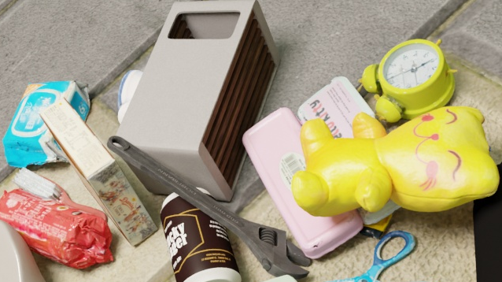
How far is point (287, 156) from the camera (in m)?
0.815
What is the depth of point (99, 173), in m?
0.874
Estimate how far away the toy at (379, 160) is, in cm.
72.8
